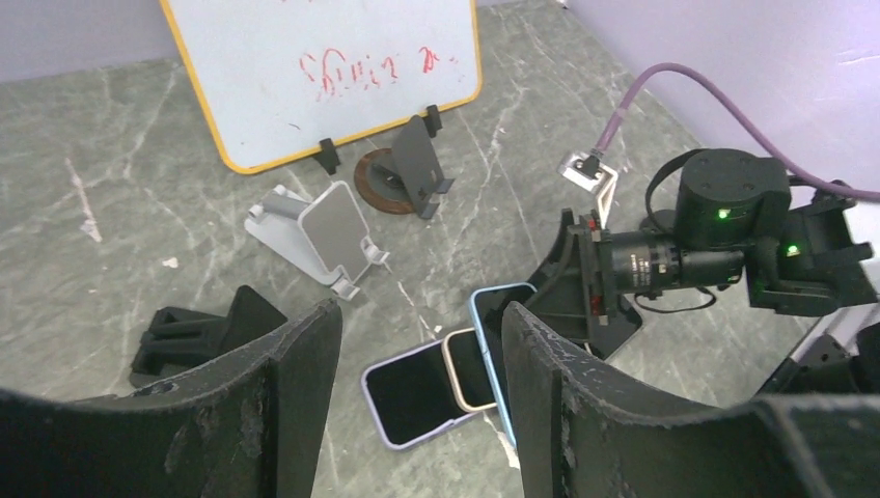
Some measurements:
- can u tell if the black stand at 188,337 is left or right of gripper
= left
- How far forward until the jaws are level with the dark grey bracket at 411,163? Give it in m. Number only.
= 0.292
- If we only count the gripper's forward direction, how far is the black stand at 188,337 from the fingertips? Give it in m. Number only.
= 0.090
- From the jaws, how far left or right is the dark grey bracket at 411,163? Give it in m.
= left by 0.026
